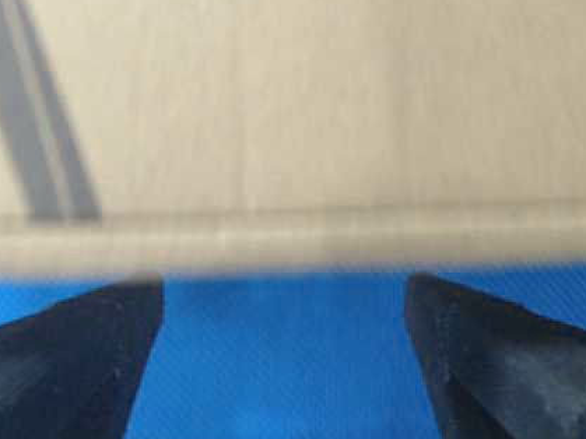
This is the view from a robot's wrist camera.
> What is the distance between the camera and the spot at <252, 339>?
That's 17.9 centimetres.
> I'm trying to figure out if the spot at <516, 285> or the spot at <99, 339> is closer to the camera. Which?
Going with the spot at <99, 339>.
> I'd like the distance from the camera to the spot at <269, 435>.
It's 18.1 centimetres away.
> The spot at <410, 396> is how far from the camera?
Estimated at 18.1 centimetres.
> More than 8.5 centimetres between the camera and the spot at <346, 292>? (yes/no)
yes
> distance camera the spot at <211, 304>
The camera is 17.8 centimetres from the spot at <211, 304>.
